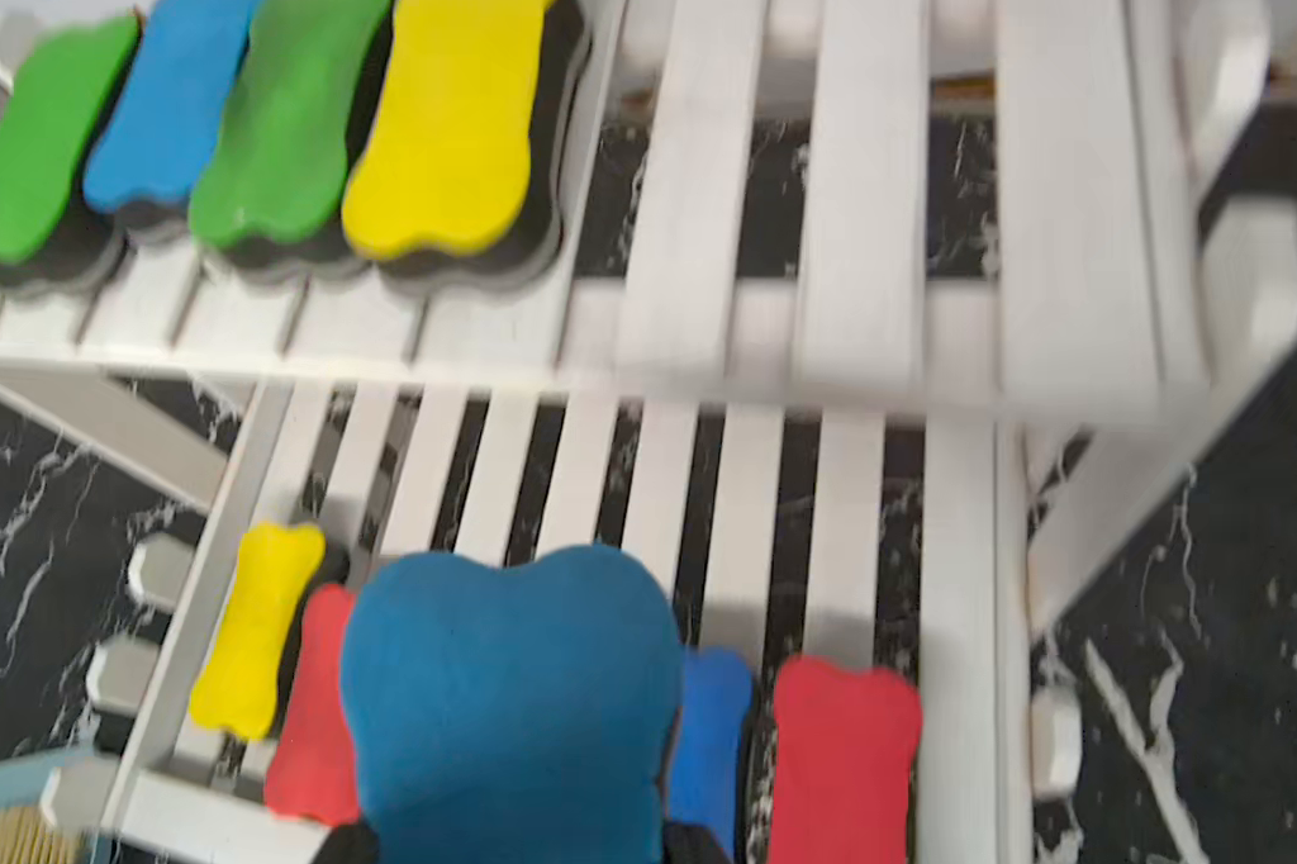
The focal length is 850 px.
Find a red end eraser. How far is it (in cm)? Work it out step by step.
Position in the image: (844, 716)
Opposite edges: (771, 820), (908, 826)
Span in the image = √((908 - 771)² + (826 - 820)²) = 137 px
Real span ≈ 3.4 cm
Depth = focal length · real span / span in the image = 850 · 3.4 / 137 = 21.1 cm
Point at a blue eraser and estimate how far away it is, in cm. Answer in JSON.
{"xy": [151, 152], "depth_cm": 19.3}
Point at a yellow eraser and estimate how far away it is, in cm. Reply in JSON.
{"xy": [236, 696], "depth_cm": 29.5}
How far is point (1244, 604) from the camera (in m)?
0.336
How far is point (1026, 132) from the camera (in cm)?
14.5
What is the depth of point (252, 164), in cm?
17.7
